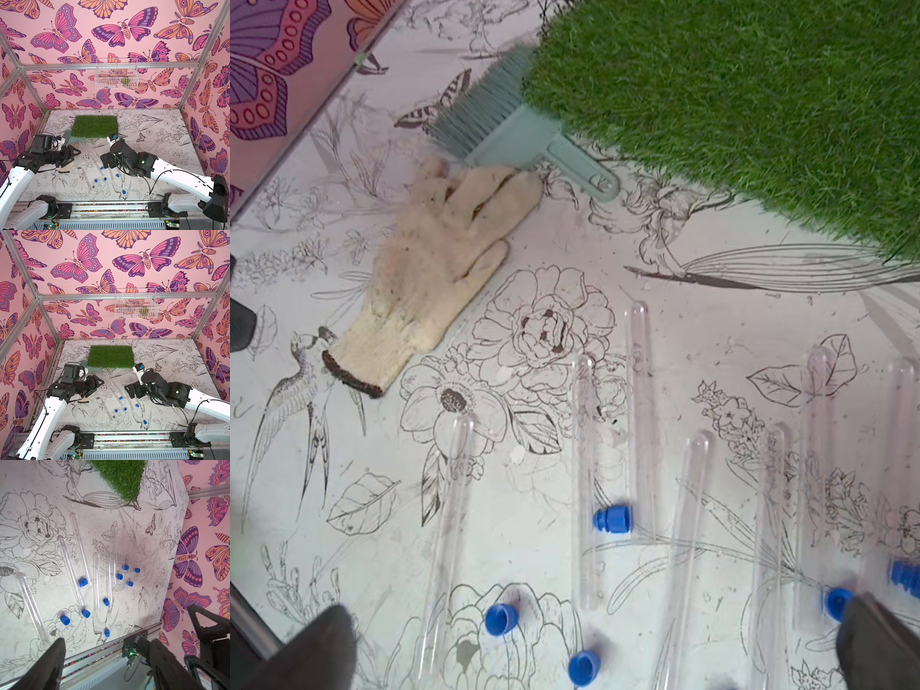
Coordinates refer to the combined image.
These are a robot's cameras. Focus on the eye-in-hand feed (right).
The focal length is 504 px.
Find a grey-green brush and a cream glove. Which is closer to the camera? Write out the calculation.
Grey-green brush: pixel (515, 125), depth ≈ 44.5 cm
Cream glove: pixel (437, 258), depth ≈ 40.2 cm
Compare the depths: 40.2 < 44.5
Closer to the camera: cream glove
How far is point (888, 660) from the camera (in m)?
0.082
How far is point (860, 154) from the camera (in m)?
0.324
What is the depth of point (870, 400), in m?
0.302
